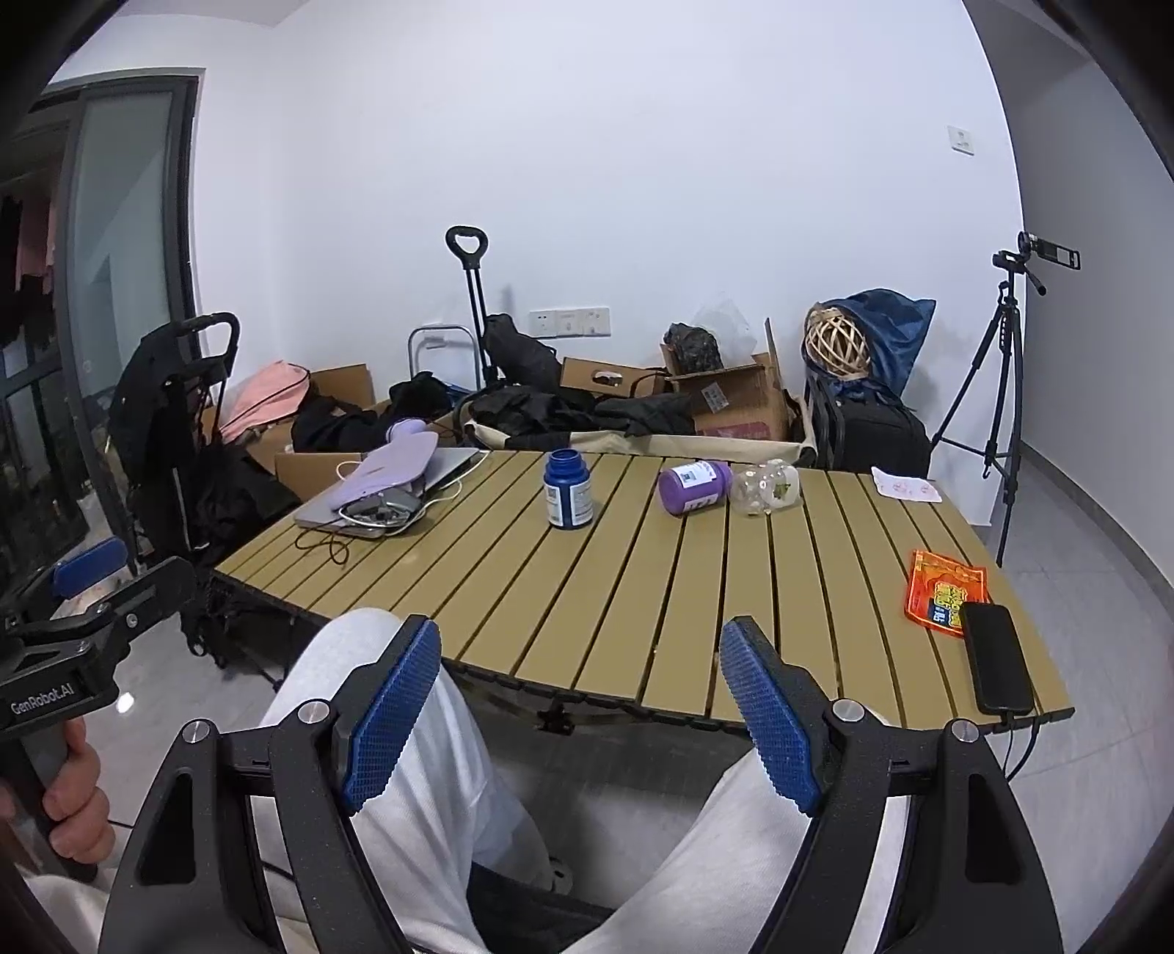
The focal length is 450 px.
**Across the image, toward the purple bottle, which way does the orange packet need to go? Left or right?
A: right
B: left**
B

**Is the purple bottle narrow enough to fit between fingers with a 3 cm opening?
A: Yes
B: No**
B

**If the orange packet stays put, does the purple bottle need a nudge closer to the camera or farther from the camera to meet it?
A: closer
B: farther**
A

